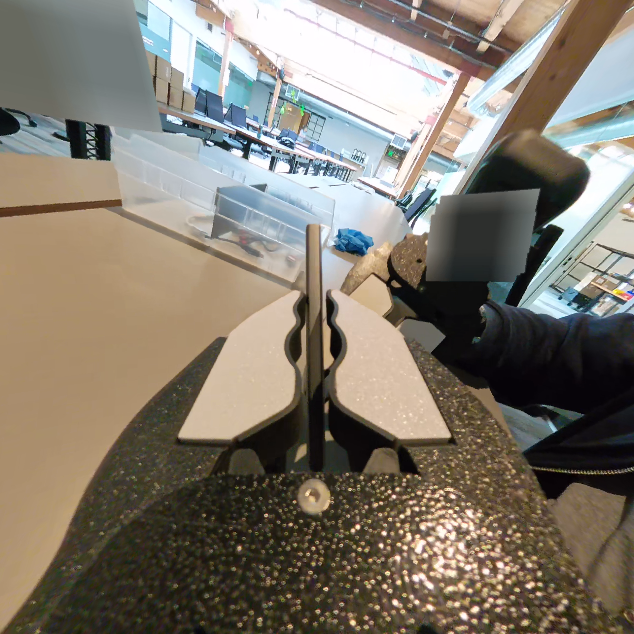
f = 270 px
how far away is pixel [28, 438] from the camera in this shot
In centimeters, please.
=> 13.6cm
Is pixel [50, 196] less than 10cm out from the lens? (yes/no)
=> no
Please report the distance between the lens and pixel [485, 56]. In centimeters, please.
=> 445.4cm
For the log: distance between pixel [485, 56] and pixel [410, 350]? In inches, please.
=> 266.8in
